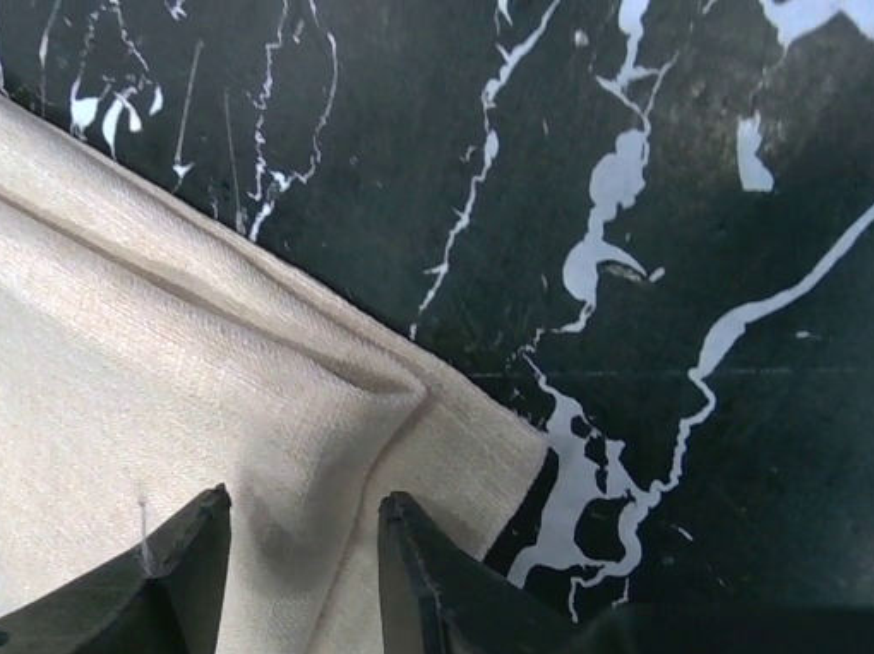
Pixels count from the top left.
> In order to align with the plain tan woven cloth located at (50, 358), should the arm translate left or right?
I'd say left.
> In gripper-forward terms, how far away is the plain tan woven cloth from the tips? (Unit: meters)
About 0.053 m.
